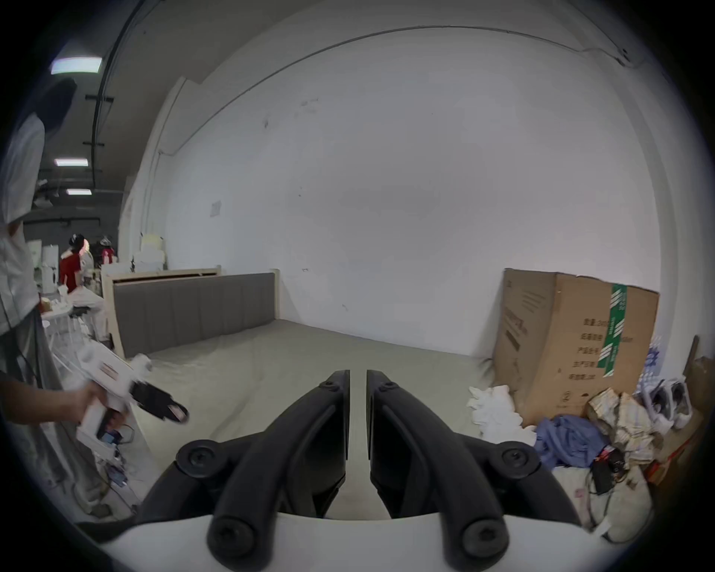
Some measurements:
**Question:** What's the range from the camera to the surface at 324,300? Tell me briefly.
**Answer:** Somewhere near 1.42 metres.

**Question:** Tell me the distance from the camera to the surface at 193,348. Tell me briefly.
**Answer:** Somewhere near 0.86 metres.

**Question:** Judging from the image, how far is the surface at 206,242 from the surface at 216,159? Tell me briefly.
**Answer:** I'd say 1.07 metres.

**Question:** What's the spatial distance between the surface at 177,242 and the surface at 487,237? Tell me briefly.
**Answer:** roughly 3.97 metres

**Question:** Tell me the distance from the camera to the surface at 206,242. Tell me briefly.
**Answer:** It's about 2.07 metres away.

